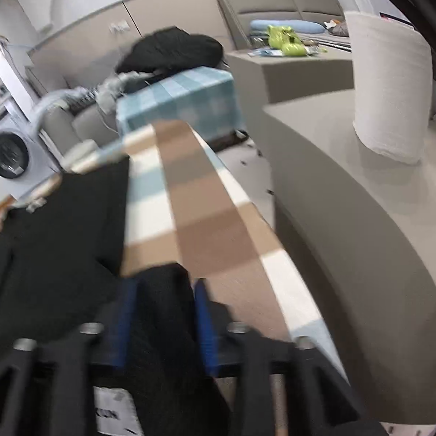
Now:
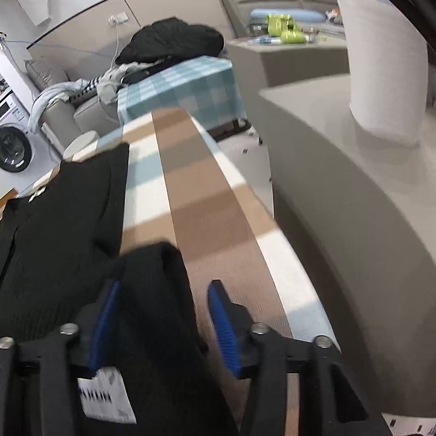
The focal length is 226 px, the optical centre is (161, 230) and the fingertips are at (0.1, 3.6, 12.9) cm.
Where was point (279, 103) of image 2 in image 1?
[283, 120]
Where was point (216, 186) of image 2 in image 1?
[220, 203]
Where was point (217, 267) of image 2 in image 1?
[222, 285]
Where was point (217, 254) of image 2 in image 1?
[223, 273]
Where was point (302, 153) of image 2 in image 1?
[307, 171]
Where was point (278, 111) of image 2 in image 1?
[282, 128]
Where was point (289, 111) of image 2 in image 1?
[294, 129]
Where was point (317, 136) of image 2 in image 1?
[321, 154]
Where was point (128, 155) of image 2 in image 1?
[128, 168]
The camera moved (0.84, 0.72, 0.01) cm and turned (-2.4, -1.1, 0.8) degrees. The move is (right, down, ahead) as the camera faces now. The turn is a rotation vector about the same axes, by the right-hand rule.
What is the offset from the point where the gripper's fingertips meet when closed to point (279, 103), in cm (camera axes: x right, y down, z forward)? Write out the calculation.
Same point in image 1: (283, 120)
Lens distortion: too large to triangulate
Depth ~ 18.9 cm
Right of the camera ~ 12.6 cm
Down from the camera ~ -13.5 cm
From the fingertips = (right, down, depth) - fingertips = (12.6, -13.5, 18.9) - (0.1, 3.6, 12.9) = (12.5, -17.1, 6.0) cm
Between the fingers? no
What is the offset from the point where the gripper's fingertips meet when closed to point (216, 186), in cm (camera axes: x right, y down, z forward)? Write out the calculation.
Same point in image 1: (220, 203)
Lens distortion: small
Corrected for the turn = (220, 203) rotated by (2.4, 1.1, -0.8) degrees = (225, 192)
Shift in x = 225 - 216 = 9 px, too small to triangulate
Depth ~ 22.3 cm
Right of the camera ~ 5.6 cm
Down from the camera ~ -4.5 cm
From the fingertips = (right, down, depth) - fingertips = (5.6, -4.5, 22.3) - (0.1, 3.6, 12.9) = (5.5, -8.1, 9.4) cm
Between the fingers? no
